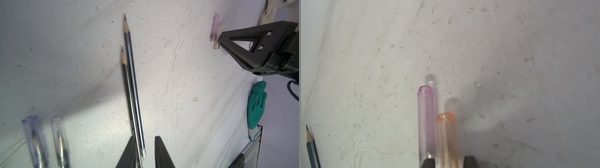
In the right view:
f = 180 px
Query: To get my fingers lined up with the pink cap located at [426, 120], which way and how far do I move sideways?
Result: 1.3 cm to the left
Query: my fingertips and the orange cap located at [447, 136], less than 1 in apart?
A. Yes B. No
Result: A
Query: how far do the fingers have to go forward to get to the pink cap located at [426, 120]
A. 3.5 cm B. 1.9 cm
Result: B
